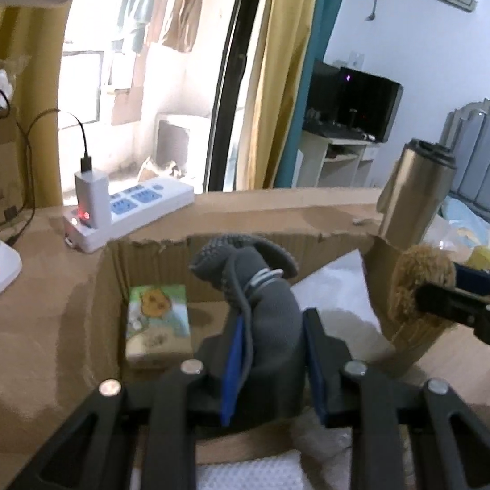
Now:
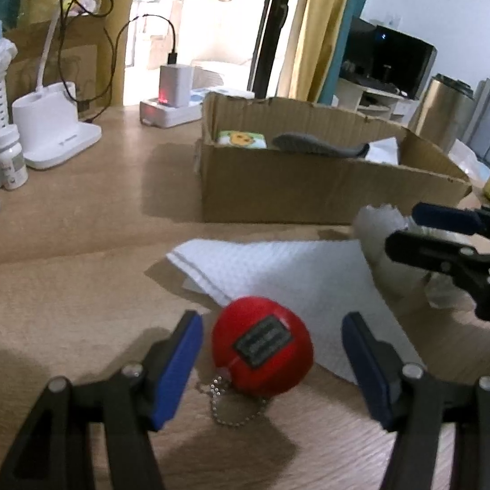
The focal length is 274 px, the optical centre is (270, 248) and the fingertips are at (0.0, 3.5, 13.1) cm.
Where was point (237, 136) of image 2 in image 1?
[150, 299]
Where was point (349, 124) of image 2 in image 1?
[299, 247]
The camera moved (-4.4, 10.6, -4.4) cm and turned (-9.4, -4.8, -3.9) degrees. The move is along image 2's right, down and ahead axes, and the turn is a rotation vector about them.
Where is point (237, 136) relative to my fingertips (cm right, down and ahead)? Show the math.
In image 1: (150, 299)
Lens distortion: too large to triangulate
Estimated depth ≈ 24.4 cm
Right of the camera ≈ -3.2 cm
Down from the camera ≈ -10.6 cm
Offset = (right, down, depth) - fingertips = (-3.2, -10.6, 24.4) - (0.0, 3.5, 13.1) = (-3.2, -14.1, 11.3) cm
Is that point where the fingertips would close? no
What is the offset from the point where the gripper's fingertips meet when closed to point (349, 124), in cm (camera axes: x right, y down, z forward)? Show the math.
In image 1: (299, 247)
Lens distortion: too large to triangulate
Estimated depth ≈ 28.3 cm
Right of the camera ≈ 9.1 cm
Down from the camera ≈ -14.2 cm
Offset = (right, down, depth) - fingertips = (9.1, -14.2, 28.3) - (0.0, 3.5, 13.1) = (9.1, -17.7, 15.2) cm
Is that point where the fingertips would close? no
